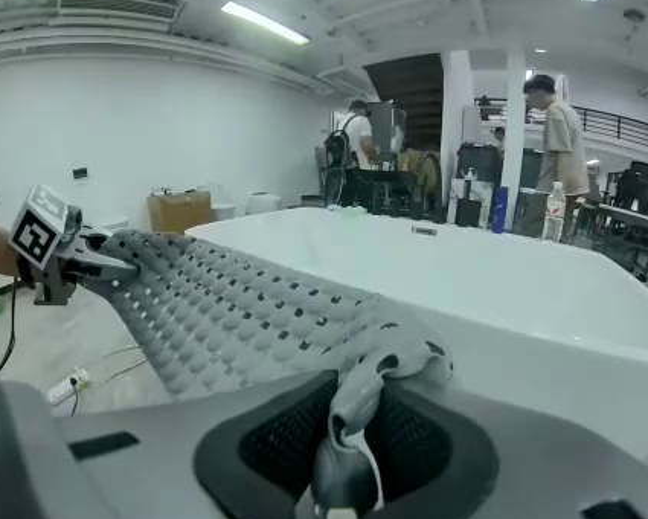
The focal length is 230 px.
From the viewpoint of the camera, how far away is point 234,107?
314.1 centimetres

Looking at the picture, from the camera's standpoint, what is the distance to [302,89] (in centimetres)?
357.4

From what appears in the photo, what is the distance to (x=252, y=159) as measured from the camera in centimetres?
356.2

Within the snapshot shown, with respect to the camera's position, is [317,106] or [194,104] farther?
[317,106]

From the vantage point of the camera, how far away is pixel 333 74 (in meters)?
3.146

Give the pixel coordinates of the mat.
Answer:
[227,307]

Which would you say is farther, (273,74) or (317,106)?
(317,106)

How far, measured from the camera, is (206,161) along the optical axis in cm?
307.8

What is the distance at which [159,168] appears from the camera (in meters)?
2.662

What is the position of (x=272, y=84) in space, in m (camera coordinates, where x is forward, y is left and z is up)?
(3.434, 0.966, 2.985)

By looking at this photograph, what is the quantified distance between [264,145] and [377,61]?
7.228 feet

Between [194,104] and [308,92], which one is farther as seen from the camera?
[308,92]

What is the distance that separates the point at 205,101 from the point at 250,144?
952 millimetres

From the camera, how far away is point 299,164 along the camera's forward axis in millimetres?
4238

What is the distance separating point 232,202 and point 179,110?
152.8 centimetres

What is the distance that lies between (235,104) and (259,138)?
0.659 m

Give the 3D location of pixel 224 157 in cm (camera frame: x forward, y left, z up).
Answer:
(325.4, 151.8, 151.6)

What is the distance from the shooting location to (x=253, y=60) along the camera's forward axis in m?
2.753
